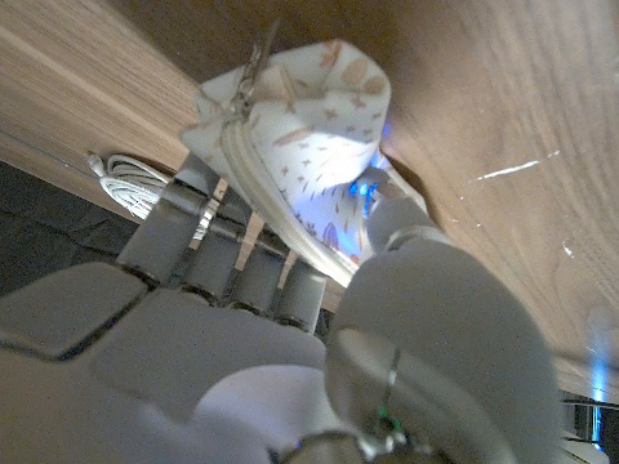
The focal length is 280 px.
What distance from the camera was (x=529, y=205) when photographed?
0.149 meters

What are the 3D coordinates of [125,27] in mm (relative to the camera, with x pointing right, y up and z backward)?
(-83, 85, -126)

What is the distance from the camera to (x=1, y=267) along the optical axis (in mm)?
567

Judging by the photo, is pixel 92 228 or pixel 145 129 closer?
pixel 145 129

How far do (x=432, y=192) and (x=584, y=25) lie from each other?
9.2 centimetres

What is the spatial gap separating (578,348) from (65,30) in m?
0.553

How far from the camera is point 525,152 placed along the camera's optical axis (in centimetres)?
12.1

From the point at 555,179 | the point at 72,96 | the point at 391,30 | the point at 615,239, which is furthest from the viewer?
the point at 72,96

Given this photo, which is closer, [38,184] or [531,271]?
[531,271]

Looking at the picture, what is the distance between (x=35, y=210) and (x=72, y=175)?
0.287 m

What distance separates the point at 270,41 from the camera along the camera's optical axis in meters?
0.103

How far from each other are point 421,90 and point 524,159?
0.054 m

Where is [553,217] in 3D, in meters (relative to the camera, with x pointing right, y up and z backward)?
(0.123, 0.007, -0.151)

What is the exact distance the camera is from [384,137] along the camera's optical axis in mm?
137

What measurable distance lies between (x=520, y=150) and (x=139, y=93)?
19.9cm

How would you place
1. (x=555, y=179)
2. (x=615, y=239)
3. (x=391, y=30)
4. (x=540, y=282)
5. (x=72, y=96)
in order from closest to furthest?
(x=391, y=30), (x=555, y=179), (x=615, y=239), (x=72, y=96), (x=540, y=282)

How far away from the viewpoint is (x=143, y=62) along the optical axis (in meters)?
0.143

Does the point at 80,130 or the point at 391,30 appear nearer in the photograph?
the point at 391,30

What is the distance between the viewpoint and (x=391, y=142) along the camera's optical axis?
13.9cm

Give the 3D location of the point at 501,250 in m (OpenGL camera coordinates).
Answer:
(0.129, -0.012, -0.201)

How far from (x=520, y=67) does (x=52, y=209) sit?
2.668ft

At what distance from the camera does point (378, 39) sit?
0.097 meters

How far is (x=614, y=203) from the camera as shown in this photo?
13.0 cm
